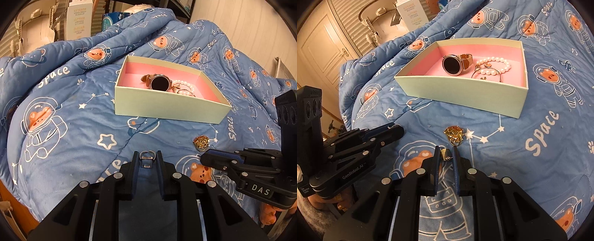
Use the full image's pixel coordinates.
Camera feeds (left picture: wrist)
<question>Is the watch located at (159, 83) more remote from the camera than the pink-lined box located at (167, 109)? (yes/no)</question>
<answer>yes</answer>
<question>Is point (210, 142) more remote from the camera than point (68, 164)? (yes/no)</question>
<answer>yes</answer>
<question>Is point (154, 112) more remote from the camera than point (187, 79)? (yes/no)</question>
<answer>no</answer>
